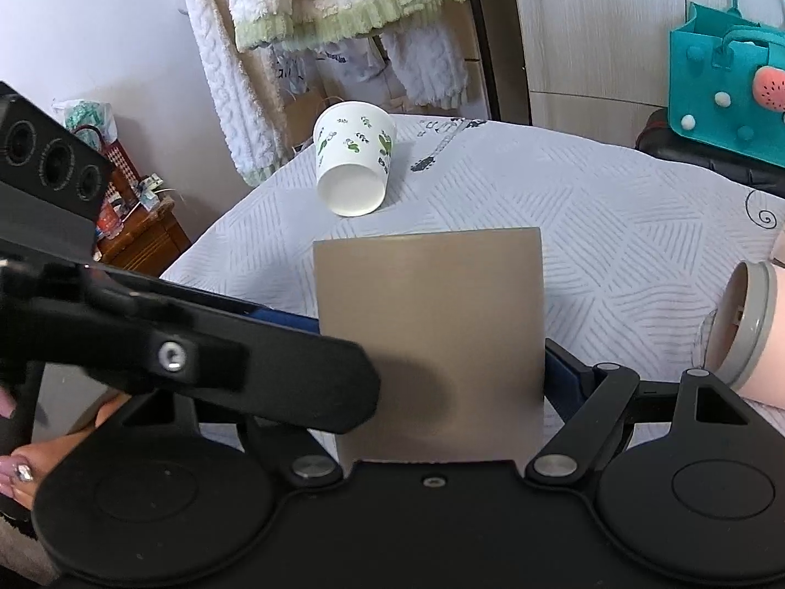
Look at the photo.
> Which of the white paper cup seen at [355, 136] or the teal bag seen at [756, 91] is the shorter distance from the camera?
the white paper cup
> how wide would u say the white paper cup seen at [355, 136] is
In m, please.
~0.057 m
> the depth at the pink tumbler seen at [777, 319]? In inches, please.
~4.7 in
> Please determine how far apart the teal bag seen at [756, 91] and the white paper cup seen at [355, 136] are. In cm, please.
~55.3 cm
